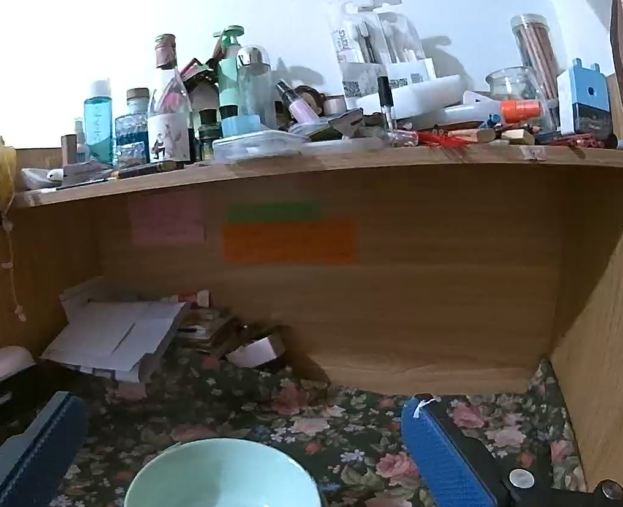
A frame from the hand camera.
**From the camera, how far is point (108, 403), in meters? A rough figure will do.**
About 0.48 m.

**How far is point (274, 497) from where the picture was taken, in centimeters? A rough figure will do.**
About 27 cm.

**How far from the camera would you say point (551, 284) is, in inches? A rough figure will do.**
About 19 in.

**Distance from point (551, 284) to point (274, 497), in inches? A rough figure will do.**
About 18 in.

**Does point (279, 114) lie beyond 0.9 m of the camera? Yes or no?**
No.

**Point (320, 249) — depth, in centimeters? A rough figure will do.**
About 55 cm.

